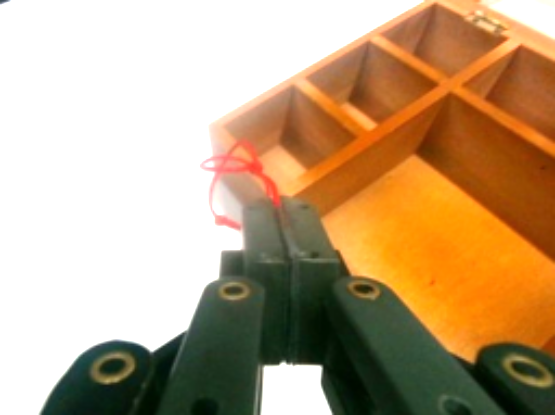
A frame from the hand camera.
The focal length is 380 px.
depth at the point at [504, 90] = 26.6 cm
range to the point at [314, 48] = 33.0 cm
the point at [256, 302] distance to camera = 7.0 cm
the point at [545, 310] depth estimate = 21.3 cm
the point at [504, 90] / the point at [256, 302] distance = 26.6 cm
